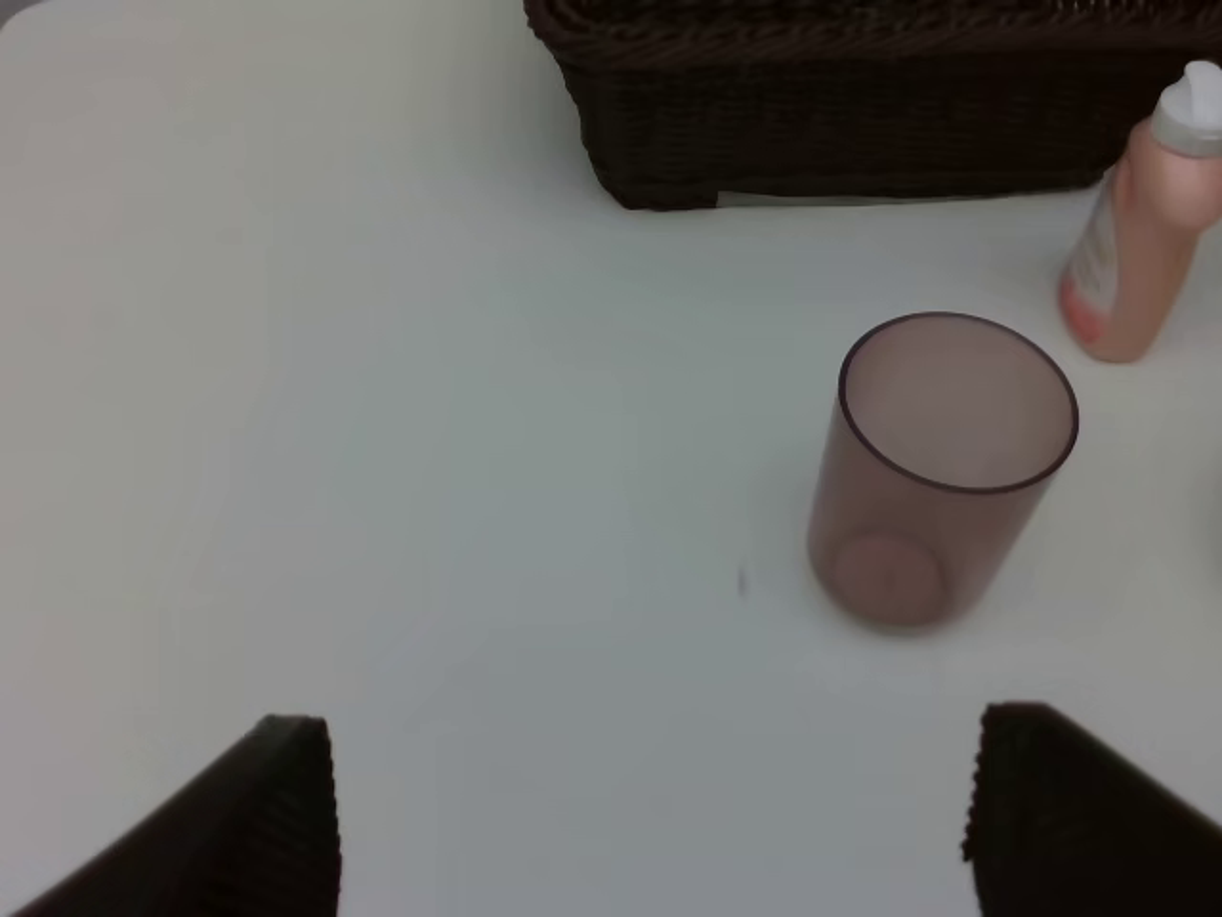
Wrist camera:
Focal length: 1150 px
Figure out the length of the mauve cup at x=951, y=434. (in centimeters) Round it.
Around 10 cm, longest side.
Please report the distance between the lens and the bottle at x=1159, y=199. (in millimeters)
About 419 mm from the camera.
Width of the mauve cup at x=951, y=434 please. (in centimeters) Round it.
6 cm wide.
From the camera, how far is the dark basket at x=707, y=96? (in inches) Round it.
It's about 18 in away.
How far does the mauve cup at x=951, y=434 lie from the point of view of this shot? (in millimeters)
Its depth is about 377 mm.
